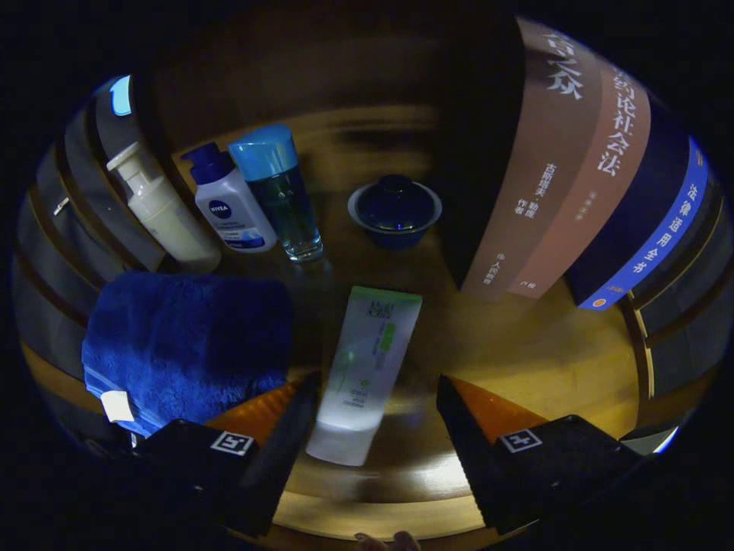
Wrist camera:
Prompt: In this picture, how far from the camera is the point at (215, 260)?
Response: 234 millimeters.

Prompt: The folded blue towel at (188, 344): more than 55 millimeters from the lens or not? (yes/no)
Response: Yes.

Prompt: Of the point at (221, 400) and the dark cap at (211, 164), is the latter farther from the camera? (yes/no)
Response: Yes.

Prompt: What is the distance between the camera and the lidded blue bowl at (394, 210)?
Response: 180 millimeters.

